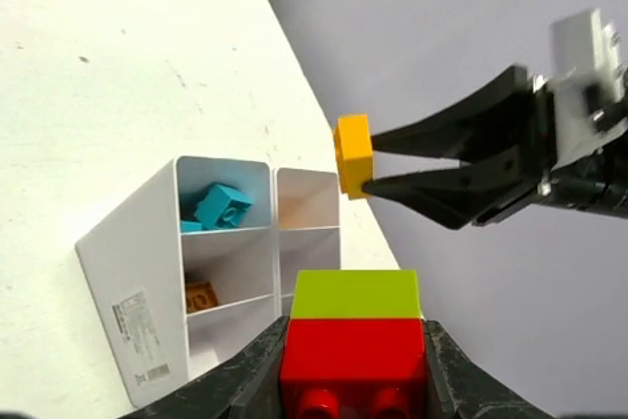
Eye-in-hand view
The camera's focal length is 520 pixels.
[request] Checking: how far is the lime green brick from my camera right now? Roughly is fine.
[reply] 14 cm
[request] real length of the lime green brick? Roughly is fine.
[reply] 3 cm
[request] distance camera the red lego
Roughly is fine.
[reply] 11 cm
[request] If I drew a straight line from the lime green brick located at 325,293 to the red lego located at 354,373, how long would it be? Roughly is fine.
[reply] 3 cm
